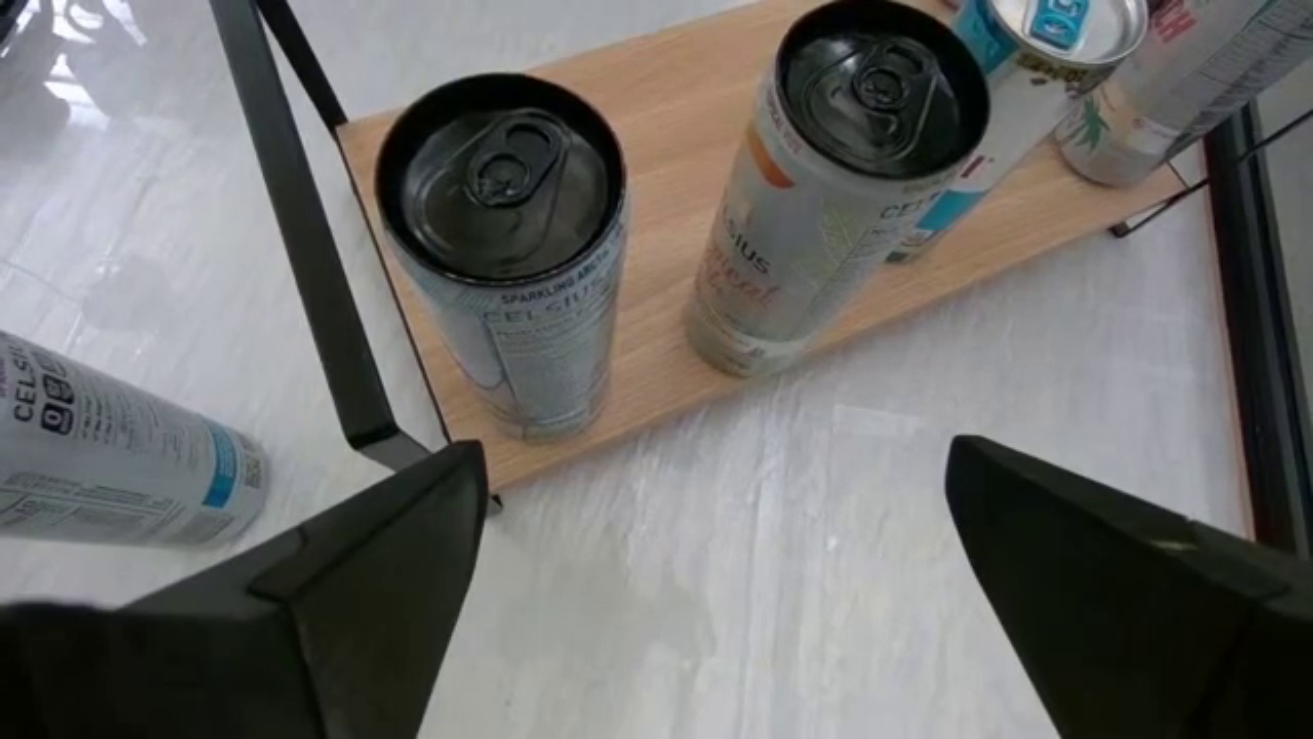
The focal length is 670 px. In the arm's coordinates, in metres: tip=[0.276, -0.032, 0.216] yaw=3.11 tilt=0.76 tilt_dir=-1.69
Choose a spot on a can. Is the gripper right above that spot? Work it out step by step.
Can: pixel (126, 471)
Spot straight below the gripper: (638, 592)
Error right in the picture ≈ -0.173 m
Error up in the picture ≈ 0.027 m
Picture right, in the arm's axes = (cos(yaw), sin(yaw)) = (cos(3.11), sin(3.11)) = (-1.000, 0.032)
Picture up, in the arm's axes = (-sin(yaw), cos(yaw)) = (-0.032, -1.000)
Move = error right · picture right + error up · picture up = -0.173 · (-1.000, 0.032) + 0.027 · (-0.032, -1.000) = (0.172, -0.033) m
Target = tip + move = (0.276, -0.032) + (0.172, -0.033) = (0.448, -0.065) m
Length of the move = √(0.172² + (-0.033)²) = 0.175 m
Lined up (within 0.02 m)? 0.175 ≥ 0.02, so no
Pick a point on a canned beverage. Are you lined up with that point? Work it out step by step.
Canned beverage: pixel (872, 95)
Spot straight below the gripper: (638, 592)
Error right in the picture ≈ 0.044 m
Error up in the picture ≈ 0.101 m
Picture right, in the arm's axes = (cos(yaw), sin(yaw)) = (cos(3.11), sin(3.11)) = (-1.000, 0.032)
Picture up, in the arm's axes = (-sin(yaw), cos(yaw)) = (-0.032, -1.000)
Move = error right · picture right + error up · picture up = 0.044 · (-1.000, 0.032) + 0.101 · (-0.032, -1.000) = (-0.047, -0.100) m
Target = tip + move = (0.276, -0.032) + (-0.047, -0.100) = (0.229, -0.132) m
Length of the move = √((-0.047)² + (-0.100)²) = 0.110 m
Lined up (within 0.02 m)? 0.110 ≥ 0.02, so no
